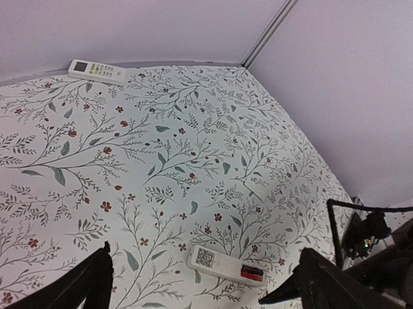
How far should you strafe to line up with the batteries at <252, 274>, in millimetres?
Right: 79 millimetres.

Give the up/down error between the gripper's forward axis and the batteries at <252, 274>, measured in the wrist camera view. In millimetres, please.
Down: 241 millimetres.

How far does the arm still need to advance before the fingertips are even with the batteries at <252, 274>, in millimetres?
145 millimetres.

